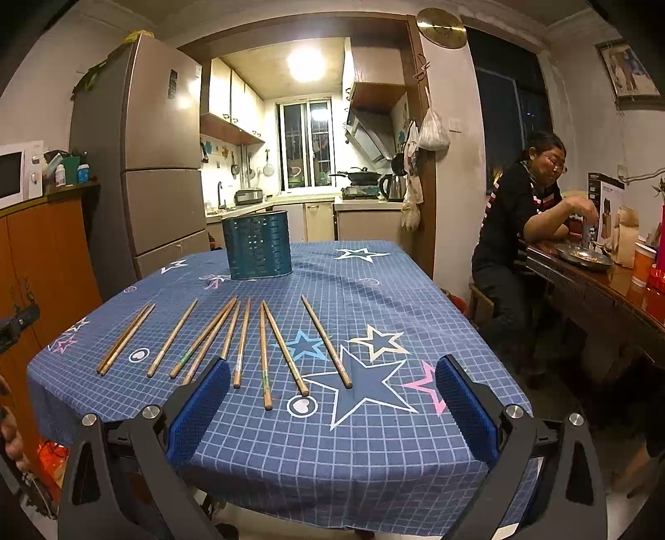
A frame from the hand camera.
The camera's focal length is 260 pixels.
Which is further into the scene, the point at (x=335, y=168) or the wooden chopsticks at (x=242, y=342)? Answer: point at (x=335, y=168)
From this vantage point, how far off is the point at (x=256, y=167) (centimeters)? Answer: 321.9
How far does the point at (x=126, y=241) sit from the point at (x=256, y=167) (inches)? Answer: 112.5
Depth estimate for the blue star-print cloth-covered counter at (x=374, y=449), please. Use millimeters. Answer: 161
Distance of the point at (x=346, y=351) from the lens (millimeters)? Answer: 285
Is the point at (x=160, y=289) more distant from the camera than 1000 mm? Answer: no
